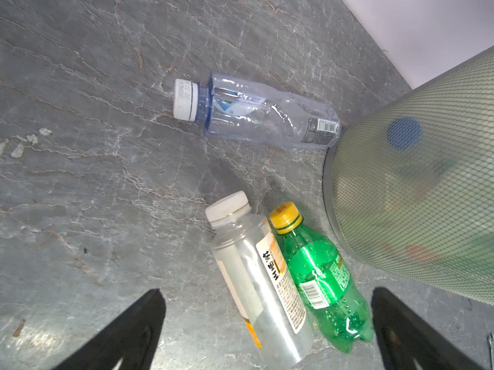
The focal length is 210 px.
> Should the gripper move to the right or to the left in order to pull away from the white-cap bottle at x=245, y=249?
Options: right | left
right
> Does the white cap at x=186, y=88 lie to the right of the gripper in the frame?
Options: No | Yes
No
> Assuming the white-cap bottle at x=245, y=249 stays put, should the white cap at x=186, y=88 be carried down or up in the picture to reach it?
Options: up | down
down
